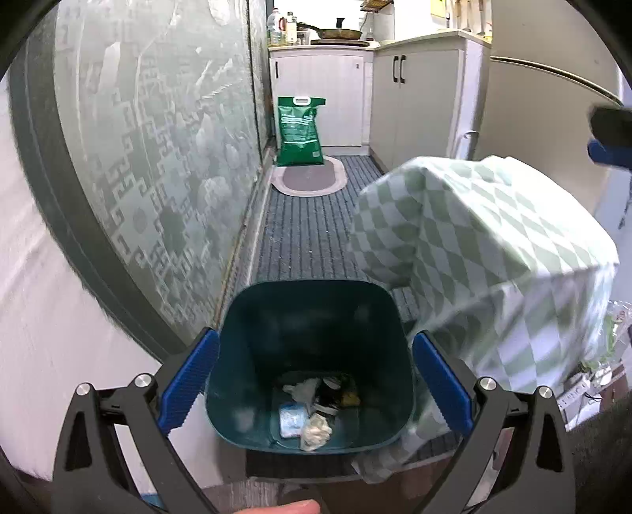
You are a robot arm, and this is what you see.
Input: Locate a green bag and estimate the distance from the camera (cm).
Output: [300, 131], 122 cm
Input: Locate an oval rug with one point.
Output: [310, 180]
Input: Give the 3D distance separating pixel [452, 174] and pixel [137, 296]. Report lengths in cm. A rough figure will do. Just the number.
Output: 35
